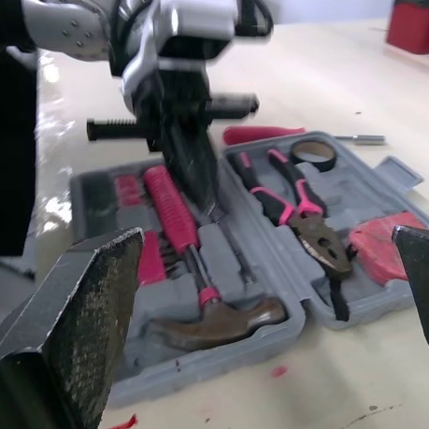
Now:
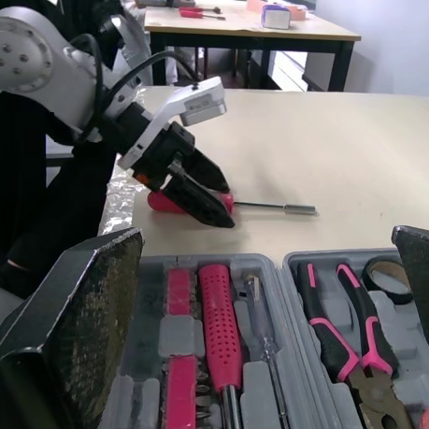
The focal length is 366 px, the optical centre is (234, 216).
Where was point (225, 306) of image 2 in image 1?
[173, 193]
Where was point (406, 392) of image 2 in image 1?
[334, 223]
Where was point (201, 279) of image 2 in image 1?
[147, 179]
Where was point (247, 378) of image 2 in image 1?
[202, 236]
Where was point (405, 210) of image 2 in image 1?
[320, 108]
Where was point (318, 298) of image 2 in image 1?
[254, 175]
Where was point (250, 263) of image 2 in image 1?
hidden
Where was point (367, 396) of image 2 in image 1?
[304, 229]
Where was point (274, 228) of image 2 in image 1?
hidden
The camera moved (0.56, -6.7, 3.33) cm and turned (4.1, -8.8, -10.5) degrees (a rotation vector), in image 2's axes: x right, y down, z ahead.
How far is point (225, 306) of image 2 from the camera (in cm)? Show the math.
In image 1: (173, 193)
Lens distortion: small
Corrected for the turn = (173, 193) rotated by (-4.1, 8.8, 10.5) degrees = (232, 214)
Parallax in y = 214 − 306 = -92 px
Pixels from centre = 214 − 216 = -2 px
Depth = (focal length × move down − pixels from centre × move ahead) ÷ parallax = (366 × (-6.7) − (-2) × 3.33) ÷ (-92) = (-2452.2 − (-6.66)) ÷ (-92) = -2445.54 ÷ (-92) = 26.6 cm
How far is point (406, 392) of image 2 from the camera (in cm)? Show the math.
In image 1: (334, 223)
Lens distortion: small
Corrected for the turn = (334, 223) rotated by (-4.1, 8.8, 10.5) degrees = (392, 275)
Parallax in y = 275 − 392 = -117 px
Pixels from centre = 275 − 216 = 59 px
Depth = (focal length × move down − pixels from centre × move ahead) ÷ parallax = (366 × (-6.7) − 59 × 3.33) ÷ (-117) = (-2452.2 − 196.47) ÷ (-117) = -2648.67 ÷ (-117) = 22.6 cm
